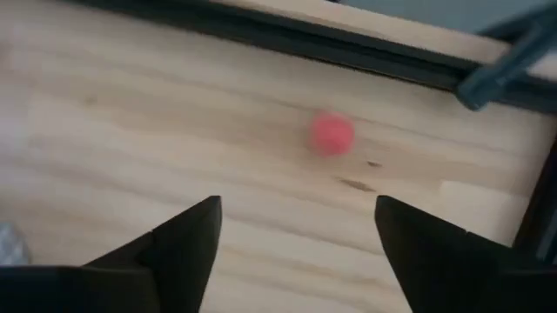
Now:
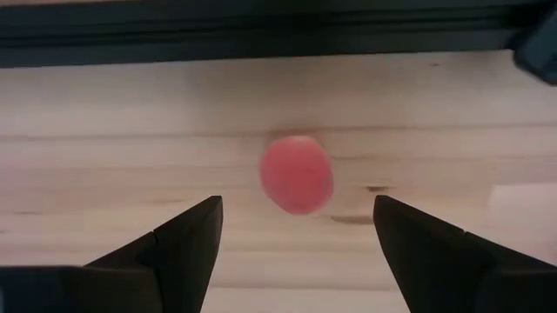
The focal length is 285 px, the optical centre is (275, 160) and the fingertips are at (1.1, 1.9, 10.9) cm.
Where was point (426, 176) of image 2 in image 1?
[403, 162]
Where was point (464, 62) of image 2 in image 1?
[431, 96]
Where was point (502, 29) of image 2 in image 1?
[451, 77]
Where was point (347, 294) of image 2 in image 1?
[336, 248]
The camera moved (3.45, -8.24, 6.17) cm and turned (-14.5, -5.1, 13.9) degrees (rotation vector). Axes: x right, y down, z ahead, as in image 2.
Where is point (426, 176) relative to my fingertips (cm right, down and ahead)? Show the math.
Match in image 1: (403, 162)
Lens distortion: small
Without the rotation = (403, 162) rotated by (14.5, 5.1, -13.9) degrees = (429, 50)
Disparity in y = 50 − 176 = -126 px
Pixels from centre = 50 − 160 = -110 px
Depth = (focal length × move down − pixels from centre × move ahead) / disparity = (285 × (-8.24) − (-110) × 6.17) / (-126) = (-2348.4 − (-678.7)) / (-126) = -1669.7 / (-126) = 13.3 cm
Right of the camera = (x − centre x) × depth / focal length = (426 − 275) × 13.3 / 285 = 7.0 cm
Down from the camera = (y − centre y) × depth / focal length = (176 − 160) × 13.3 / 285 = 0.7 cm
Offset = (right, down, depth) − fingertips = (7.0, 0.7, 13.3) − (1.1, 1.9, 10.9) = (5.9, -1.2, 2.4) cm
Would the fingertips close on that exact spot? no
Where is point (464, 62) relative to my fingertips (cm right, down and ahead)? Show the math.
Match in image 1: (431, 96)
Lens distortion: small
Without the rotation = (431, 96) rotated by (14.5, 5.1, -13.9) degrees = (453, -40)
Disparity in y = -40 − 62 = -102 px
Pixels from centre = -40 − 160 = -200 px
Depth = (focal length × move down − pixels from centre × move ahead) / disparity = (285 × (-8.24) − (-200) × 6.17) / (-102) = (-2348.4 − (-1234)) / (-102) = -1114.4 / (-102) = 10.9 cm
Right of the camera = (x − centre x) × depth / focal length = (464 − 275) × 10.9 / 285 = 7.2 cm
Down from the camera = (y − centre y) × depth / focal length = (62 − 160) × 10.9 / 285 = -3.7 cm
Offset = (right, down, depth) − fingertips = (7.2, -3.7, 10.9) − (1.1, 1.9, 10.9) = (6.1, -5.6, 0.0) cm
Would the fingertips close on that exact spot? no
